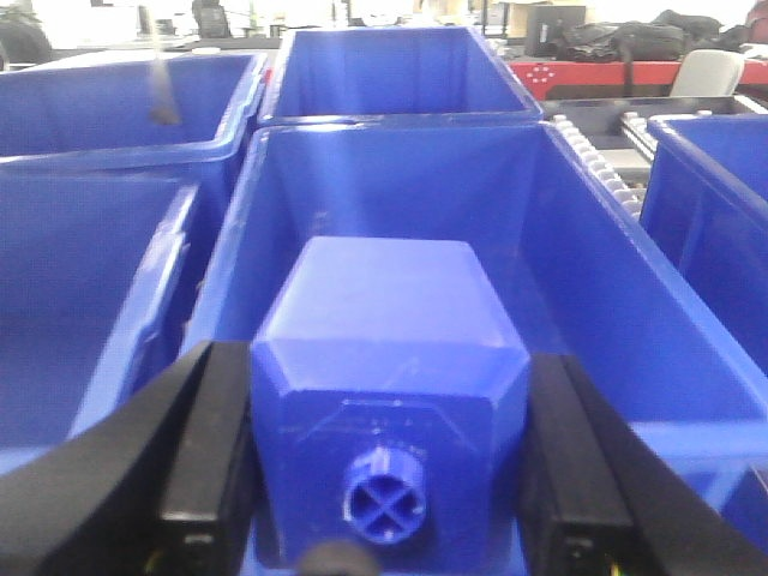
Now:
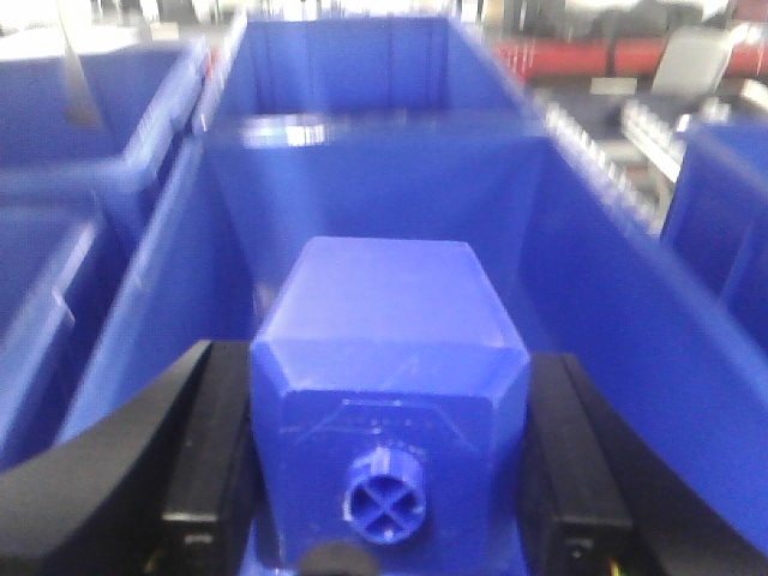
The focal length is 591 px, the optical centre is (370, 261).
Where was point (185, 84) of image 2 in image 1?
[251, 85]
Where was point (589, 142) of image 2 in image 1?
[594, 143]
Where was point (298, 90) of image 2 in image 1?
[336, 94]
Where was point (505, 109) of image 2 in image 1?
[513, 108]
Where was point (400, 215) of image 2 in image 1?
[422, 193]
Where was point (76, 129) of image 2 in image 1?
[155, 122]
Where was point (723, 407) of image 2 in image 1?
[650, 314]
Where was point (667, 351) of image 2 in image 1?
[618, 282]
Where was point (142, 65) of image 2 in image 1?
[211, 70]
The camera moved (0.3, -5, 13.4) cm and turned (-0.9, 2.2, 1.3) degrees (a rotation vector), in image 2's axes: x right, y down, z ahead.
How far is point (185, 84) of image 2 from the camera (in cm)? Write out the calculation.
In image 1: (251, 85)
Lens distortion: small
With the camera's turn undone = (251, 85) rotated by (0.9, -2.2, -1.3) degrees = (222, 76)
Shift in x = 222 − 185 = 37 px
Pixels from centre = 222 − 370 = -148 px
Depth = (focal length × move right − pixels from centre × move ahead) / shift = (591 × 0.3 − (-148) × 13.4) / 37 = (177.3 − (-1983.2)) / 37 = 2160.5 / 37 = 58.4 cm
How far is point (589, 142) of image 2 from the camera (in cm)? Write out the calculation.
In image 1: (594, 143)
Lens distortion: small
With the camera's turn undone = (594, 143) rotated by (0.9, -2.2, -1.3) degrees = (566, 130)
Shift in x = 566 − 589 = -23 px
Pixels from centre = 566 − 370 = 196 px
Depth = (focal length × move right − pixels from centre × move ahead) / shift = (591 × 0.3 − 196 × 13.4) / (-23) = (177.3 − 2626.4) / (-23) = -2449.1 / (-23) = 106.5 cm
